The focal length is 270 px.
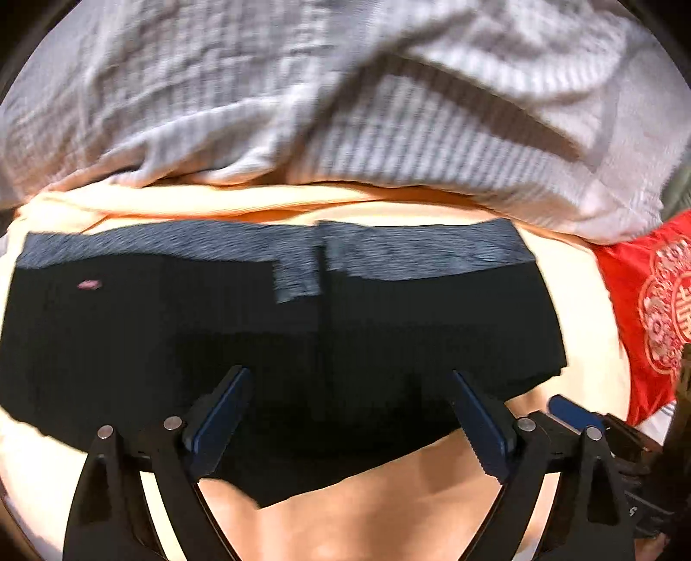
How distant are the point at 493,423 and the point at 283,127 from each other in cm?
21.4

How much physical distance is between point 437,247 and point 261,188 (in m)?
0.16

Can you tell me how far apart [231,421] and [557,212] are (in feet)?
1.24

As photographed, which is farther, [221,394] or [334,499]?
[334,499]

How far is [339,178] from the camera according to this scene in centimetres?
22.1

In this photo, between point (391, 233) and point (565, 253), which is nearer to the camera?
point (391, 233)

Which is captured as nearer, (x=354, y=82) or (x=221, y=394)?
(x=221, y=394)

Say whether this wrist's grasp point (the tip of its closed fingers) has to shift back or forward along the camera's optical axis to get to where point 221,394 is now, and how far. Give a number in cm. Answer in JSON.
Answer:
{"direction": "back", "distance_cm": 4.3}

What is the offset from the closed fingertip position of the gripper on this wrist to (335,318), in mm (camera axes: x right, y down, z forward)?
(-8, -18, 58)

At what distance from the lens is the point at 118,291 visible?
5.79 inches

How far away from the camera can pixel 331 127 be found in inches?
7.02

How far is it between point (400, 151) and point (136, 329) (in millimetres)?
249

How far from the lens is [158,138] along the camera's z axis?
0.471 ft

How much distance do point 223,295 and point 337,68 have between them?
0.18 m

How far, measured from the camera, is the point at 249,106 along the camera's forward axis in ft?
0.50

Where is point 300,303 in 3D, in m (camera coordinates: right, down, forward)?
(-0.034, 0.007, 0.193)

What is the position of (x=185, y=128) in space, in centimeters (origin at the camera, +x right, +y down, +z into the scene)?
(-12.3, -12.7, 14.7)

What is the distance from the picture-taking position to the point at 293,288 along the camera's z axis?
0.20 metres

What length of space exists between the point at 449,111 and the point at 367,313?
0.17 metres

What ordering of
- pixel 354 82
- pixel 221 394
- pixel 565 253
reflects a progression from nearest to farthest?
pixel 221 394, pixel 354 82, pixel 565 253

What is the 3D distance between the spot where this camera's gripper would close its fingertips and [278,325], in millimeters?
77

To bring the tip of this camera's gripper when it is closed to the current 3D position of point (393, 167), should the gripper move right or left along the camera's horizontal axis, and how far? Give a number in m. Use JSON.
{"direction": "right", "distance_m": 0.040}

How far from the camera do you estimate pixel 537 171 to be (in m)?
0.20

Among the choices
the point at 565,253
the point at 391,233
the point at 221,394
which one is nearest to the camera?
the point at 221,394

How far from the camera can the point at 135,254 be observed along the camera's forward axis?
0.16 m

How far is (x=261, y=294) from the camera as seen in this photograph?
193 millimetres

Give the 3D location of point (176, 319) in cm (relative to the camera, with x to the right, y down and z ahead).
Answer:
(-12.4, 1.8, 16.5)
